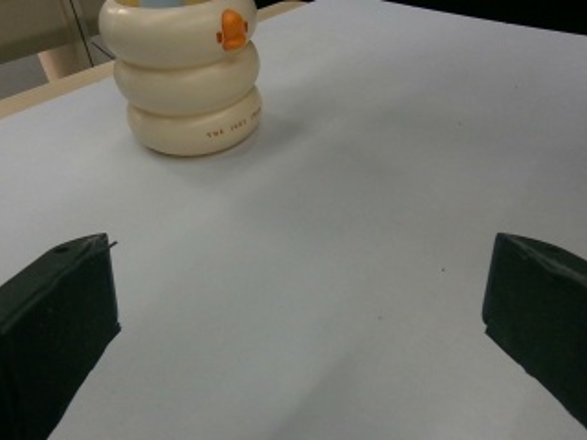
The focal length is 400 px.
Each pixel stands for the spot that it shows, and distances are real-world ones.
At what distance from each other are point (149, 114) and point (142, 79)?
0.086 ft

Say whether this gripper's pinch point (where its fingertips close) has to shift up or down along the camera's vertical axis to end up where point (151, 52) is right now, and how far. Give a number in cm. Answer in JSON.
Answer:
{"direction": "up", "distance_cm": 10.8}

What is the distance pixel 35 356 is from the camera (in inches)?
2.50

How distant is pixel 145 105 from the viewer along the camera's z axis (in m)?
0.259

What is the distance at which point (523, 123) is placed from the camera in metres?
0.320

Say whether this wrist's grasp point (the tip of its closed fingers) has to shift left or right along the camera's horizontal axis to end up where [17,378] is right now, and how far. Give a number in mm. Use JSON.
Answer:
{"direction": "left", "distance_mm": 45}

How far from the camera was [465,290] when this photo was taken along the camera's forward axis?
207mm

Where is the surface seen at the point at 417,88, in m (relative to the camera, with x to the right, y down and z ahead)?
(0.111, -0.118, 0.366)

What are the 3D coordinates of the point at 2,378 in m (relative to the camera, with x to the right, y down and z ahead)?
(-0.044, 0.024, 0.057)

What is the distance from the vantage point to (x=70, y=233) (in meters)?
0.234

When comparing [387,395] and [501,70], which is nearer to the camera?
[387,395]

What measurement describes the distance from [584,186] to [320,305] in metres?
0.195

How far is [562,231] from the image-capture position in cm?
23.6

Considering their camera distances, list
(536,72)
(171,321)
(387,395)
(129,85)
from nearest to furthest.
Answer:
(387,395) → (171,321) → (129,85) → (536,72)

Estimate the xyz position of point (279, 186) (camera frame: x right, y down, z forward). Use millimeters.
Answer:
(-10, -23, 267)

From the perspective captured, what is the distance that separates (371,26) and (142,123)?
13.04 inches

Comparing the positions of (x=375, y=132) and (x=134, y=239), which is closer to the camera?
(x=134, y=239)

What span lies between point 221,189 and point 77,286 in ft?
0.627

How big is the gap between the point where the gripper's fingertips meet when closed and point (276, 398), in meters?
0.086

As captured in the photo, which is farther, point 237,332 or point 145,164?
point 145,164

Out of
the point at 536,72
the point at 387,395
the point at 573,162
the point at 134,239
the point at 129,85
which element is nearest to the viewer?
the point at 387,395

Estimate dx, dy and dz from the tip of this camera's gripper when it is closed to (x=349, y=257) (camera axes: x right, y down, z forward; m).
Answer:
(0.028, 0.013, 0.108)

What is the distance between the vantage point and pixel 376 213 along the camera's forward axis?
247mm

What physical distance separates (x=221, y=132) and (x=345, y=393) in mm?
186

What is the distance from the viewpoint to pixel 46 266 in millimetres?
74

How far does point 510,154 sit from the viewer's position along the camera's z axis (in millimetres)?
291

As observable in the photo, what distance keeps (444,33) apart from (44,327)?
50.3cm
